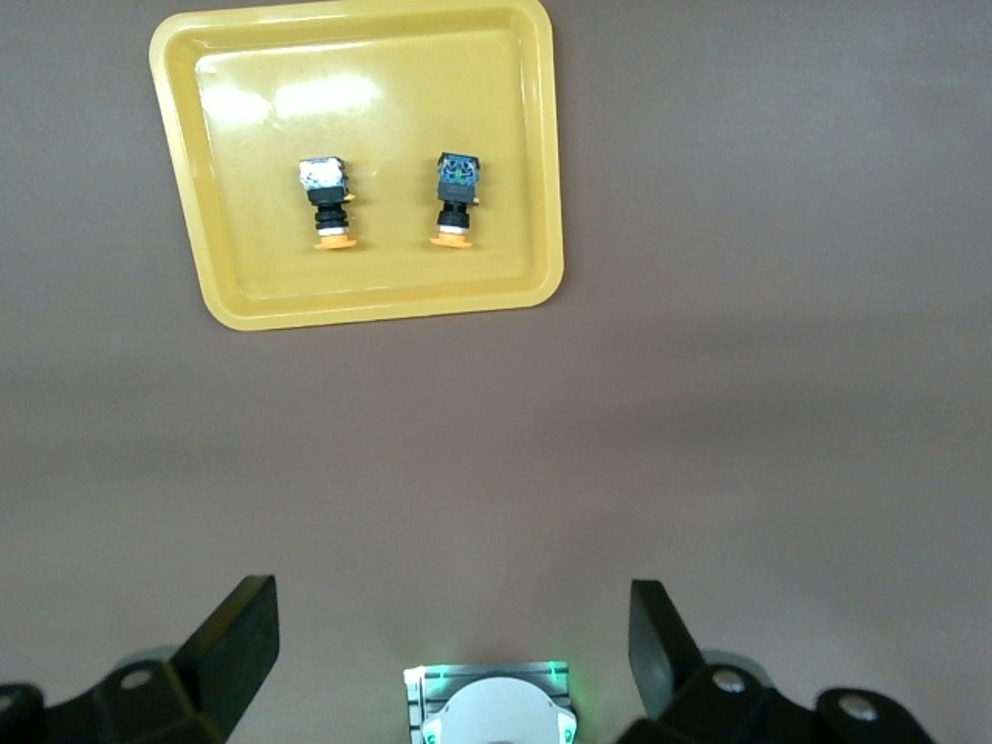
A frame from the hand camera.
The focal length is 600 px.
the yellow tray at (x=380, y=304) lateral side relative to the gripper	left
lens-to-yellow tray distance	56.0 centimetres
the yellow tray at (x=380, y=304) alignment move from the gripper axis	left 9.7 centimetres, up 7.8 centimetres
